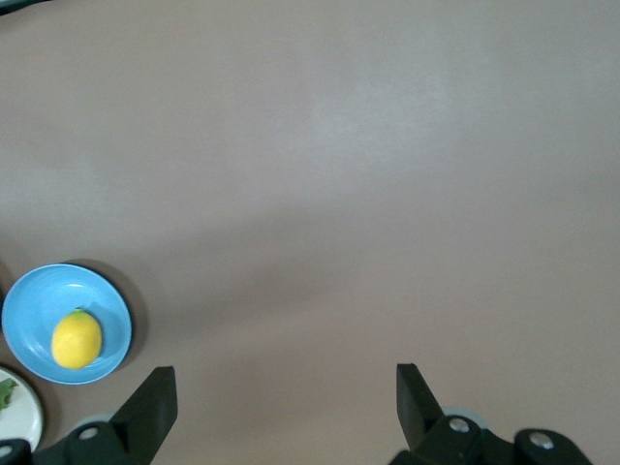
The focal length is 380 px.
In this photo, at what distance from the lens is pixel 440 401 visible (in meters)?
0.614

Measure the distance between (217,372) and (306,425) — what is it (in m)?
0.175

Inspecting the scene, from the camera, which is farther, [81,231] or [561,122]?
[81,231]

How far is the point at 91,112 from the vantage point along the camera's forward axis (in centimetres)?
55.1

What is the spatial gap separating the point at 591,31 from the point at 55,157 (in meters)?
0.796

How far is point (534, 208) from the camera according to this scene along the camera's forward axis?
1.838 ft

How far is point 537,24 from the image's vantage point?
51.8 cm

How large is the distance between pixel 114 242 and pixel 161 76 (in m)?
0.262

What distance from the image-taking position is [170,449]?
0.639m

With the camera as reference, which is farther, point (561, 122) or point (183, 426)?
point (183, 426)

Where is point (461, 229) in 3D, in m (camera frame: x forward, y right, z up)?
(0.567, 0.226, 0.008)

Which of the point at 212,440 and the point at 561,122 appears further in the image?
the point at 212,440

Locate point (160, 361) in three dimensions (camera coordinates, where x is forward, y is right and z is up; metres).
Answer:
(0.613, -0.250, -0.210)

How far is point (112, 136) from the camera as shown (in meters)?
0.555

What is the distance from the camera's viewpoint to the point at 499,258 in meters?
0.573

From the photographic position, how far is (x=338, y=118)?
545mm

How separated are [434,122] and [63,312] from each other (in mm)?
643
